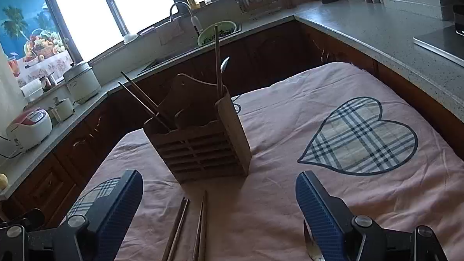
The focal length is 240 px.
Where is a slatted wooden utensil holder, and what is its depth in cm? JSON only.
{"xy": [209, 144], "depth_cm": 36.1}
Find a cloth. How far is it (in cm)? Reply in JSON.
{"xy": [256, 253], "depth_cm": 24.0}
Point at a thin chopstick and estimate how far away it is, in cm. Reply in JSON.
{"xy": [183, 204], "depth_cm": 36.7}
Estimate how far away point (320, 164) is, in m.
0.322
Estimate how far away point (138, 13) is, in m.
2.014
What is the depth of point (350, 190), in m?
0.256
